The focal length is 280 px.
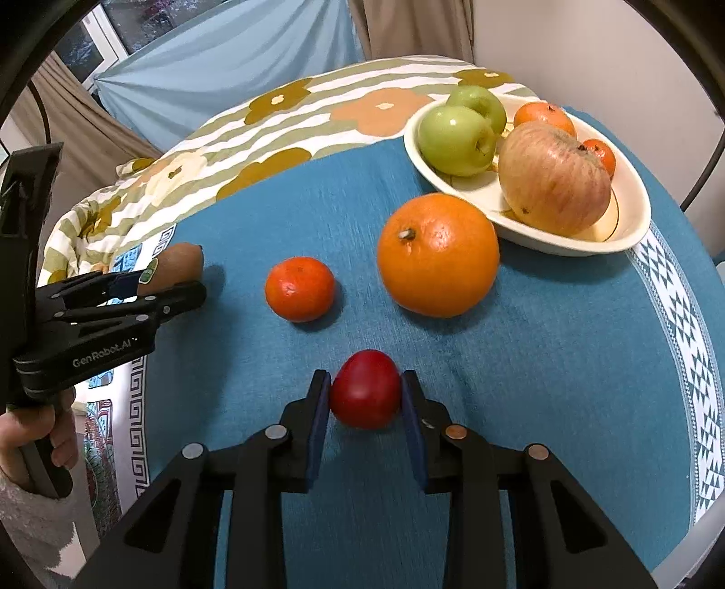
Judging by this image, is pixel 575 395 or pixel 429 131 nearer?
pixel 575 395

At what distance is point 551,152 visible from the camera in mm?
99

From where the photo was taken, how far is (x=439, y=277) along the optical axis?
0.11 metres

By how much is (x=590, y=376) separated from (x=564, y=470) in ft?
0.31

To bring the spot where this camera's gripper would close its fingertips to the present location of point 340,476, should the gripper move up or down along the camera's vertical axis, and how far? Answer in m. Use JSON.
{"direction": "down", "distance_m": 0.049}

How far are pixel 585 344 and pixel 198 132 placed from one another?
129.5 cm

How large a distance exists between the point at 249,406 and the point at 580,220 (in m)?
0.22

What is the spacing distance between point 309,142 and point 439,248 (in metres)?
0.62

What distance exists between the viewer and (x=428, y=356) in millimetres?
142

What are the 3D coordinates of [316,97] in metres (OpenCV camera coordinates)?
(-0.155, -0.693, 0.704)

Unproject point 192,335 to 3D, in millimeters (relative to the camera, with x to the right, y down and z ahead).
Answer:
(-131, 20, 183)

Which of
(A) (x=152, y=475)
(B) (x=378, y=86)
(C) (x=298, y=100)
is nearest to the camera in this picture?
(A) (x=152, y=475)

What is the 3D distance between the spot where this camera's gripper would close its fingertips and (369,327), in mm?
38

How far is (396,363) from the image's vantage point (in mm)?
144

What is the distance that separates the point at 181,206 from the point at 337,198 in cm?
67.9

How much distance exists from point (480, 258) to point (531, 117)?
0.532 feet

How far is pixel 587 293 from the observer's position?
0.13 m

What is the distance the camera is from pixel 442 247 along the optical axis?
0.365 ft

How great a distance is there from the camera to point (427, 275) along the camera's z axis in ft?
0.38

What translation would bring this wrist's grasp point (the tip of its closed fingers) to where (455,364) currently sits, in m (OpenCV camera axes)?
(0.046, -0.008, 0.008)

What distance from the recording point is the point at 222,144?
2.385 feet

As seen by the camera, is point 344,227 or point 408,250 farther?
point 344,227

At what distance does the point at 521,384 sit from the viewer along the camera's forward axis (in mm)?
124

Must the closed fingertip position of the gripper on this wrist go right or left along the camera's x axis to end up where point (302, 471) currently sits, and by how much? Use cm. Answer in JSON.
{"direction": "left", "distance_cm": 1.7}

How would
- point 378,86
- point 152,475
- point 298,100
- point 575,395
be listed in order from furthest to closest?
point 298,100 → point 378,86 → point 152,475 → point 575,395

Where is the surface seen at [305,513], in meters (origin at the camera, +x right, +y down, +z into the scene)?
(-0.031, 0.109, 0.118)

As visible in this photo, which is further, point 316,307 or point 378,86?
point 378,86
